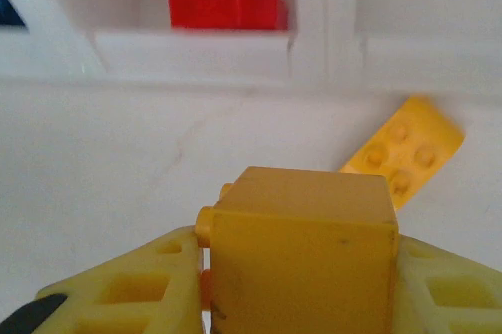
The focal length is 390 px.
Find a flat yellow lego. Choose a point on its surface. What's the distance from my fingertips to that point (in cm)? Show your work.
Where the fingertips would meet: at (297, 253), depth ≈ 9.4 cm
Flat yellow lego: at (406, 147), depth ≈ 18.0 cm
Ahead = object depth - fingertip depth = 18.0 - 9.4 = 8.6 cm
Right of the fingertips ≈ 5.1 cm
Down from the fingertips ≈ -1.8 cm
Straight-line distance = √(ahead² + right² + down²) = √(8.6² + 5.1² + (-1.8)²) = 10.2 cm
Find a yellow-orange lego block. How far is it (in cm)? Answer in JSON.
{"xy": [299, 259], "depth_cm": 8.0}
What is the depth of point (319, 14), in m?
0.146
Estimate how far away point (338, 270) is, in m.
0.079
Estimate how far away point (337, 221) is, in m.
0.078
